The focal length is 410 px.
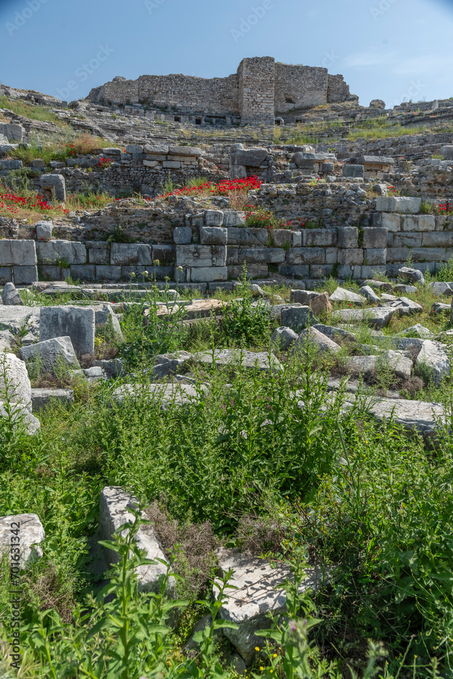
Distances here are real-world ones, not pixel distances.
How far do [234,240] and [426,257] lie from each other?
544cm

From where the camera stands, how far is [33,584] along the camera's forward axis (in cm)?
213

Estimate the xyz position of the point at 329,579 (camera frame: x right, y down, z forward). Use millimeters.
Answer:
(558, 1295, 2232)

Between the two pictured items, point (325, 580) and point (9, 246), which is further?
point (9, 246)

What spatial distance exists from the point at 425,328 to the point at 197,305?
12.1ft

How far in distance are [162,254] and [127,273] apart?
97cm

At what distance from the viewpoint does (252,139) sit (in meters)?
21.6

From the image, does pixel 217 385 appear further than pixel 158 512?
Yes

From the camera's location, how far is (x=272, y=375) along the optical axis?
3.38 meters

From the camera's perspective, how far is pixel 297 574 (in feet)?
5.36

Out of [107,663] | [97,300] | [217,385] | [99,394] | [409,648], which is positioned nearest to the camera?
[107,663]

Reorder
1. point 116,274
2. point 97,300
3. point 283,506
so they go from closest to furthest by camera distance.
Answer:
point 283,506
point 97,300
point 116,274

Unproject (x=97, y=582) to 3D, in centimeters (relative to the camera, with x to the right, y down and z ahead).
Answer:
(-79, 148, 253)

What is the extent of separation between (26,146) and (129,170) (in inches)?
156

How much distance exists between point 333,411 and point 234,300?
417cm

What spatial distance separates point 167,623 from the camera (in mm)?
2203

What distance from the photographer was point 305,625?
4.81 ft

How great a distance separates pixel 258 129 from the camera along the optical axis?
26.0 meters

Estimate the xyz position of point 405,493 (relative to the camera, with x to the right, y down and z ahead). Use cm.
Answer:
(99, 85, 228)

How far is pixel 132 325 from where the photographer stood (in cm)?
607

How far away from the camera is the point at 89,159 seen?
14547 millimetres

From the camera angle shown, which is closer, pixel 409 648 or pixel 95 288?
pixel 409 648

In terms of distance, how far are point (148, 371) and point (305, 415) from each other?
169 cm
